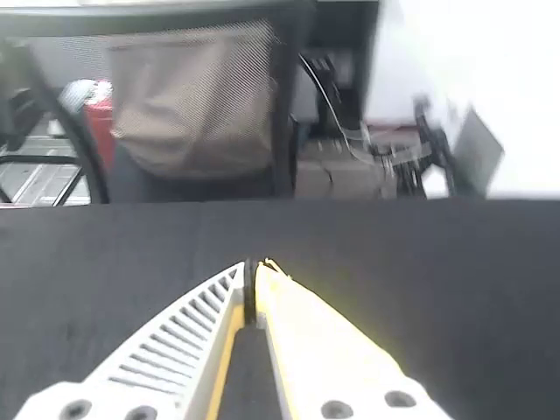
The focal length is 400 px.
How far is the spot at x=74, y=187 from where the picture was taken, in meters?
Somewhere near 1.658 m.
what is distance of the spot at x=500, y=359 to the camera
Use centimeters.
I'd estimate 43.7 cm.
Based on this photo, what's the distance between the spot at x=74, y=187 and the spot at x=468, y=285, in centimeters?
Estimated: 157.5 cm.
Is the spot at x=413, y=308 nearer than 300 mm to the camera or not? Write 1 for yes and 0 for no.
0
